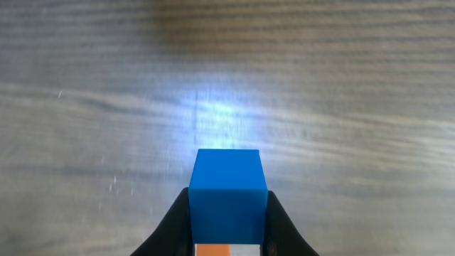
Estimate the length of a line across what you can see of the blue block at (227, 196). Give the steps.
Physical size ≈ 2.7 cm
Endpoints: (189, 196), (266, 196)
Size in the image = 266 - 189 = 77 px
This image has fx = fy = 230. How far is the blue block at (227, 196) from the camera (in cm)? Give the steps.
Depth = focal length × physical size / size in the image = 230 × 2.7 / 77 = 8.1 cm
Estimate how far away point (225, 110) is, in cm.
20.0
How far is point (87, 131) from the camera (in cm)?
20.1
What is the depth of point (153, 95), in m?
0.19
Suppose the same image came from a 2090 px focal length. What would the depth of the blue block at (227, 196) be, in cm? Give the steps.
Depth = focal length × physical size / size in the image = 2090 × 2.7 / 77 = 73.3 cm
